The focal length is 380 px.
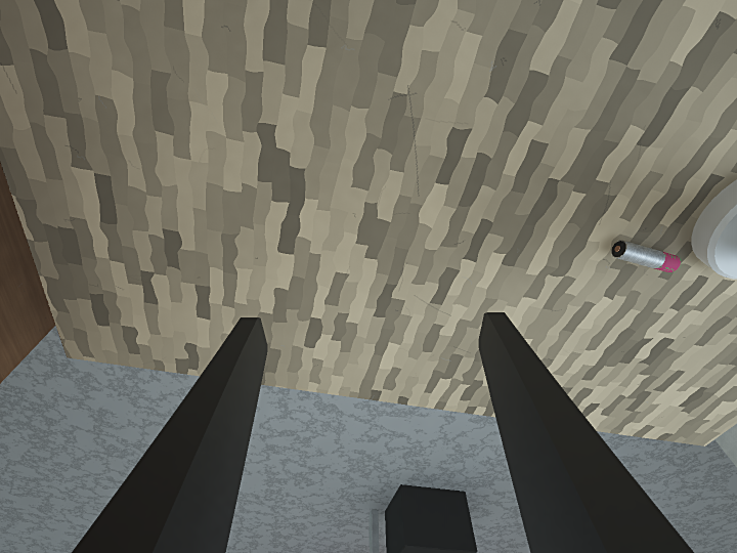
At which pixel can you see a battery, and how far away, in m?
[645, 256], 0.288 m

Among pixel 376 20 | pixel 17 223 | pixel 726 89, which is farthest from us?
pixel 17 223

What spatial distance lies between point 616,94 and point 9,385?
2.049m

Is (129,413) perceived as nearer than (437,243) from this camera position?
No

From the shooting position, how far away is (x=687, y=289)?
325 mm

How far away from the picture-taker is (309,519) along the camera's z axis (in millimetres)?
2205

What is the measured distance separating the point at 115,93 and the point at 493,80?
23.0 cm

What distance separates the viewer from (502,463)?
1.846 m

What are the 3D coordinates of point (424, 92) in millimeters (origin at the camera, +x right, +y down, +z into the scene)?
(34, -113, 233)

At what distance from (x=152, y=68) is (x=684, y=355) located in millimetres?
506

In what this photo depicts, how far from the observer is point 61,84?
0.228m

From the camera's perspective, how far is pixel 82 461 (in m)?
1.805

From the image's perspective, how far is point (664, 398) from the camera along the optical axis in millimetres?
416

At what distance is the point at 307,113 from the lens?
0.784 feet

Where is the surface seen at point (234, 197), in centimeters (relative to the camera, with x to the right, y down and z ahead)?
(-9.6, -5.7, 27.2)

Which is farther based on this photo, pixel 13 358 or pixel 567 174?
pixel 13 358

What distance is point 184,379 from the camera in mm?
1457

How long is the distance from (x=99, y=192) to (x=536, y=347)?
1.273 ft
